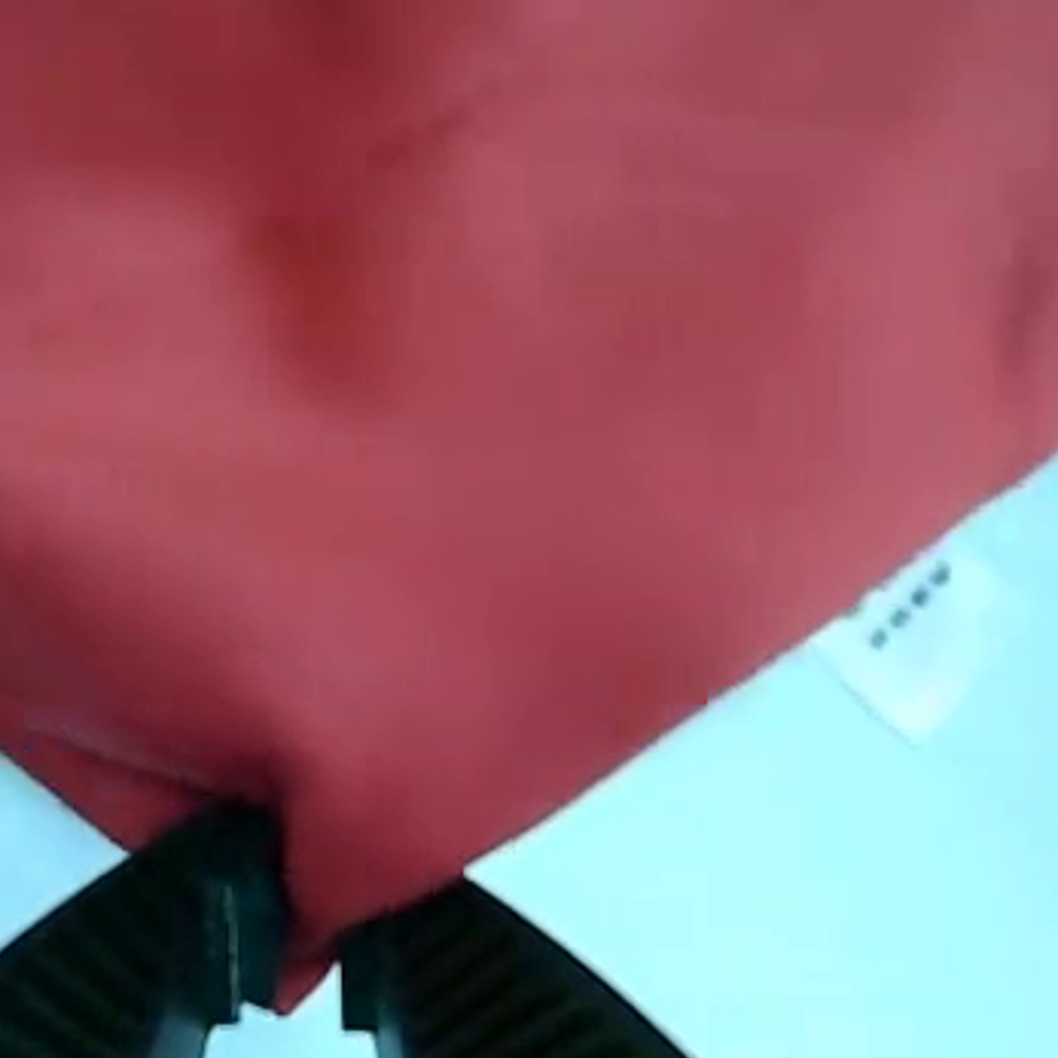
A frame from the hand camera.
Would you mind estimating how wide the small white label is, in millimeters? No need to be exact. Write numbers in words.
Nineteen millimetres.
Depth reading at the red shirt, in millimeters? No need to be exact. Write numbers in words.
One hundred twenty-three millimetres.
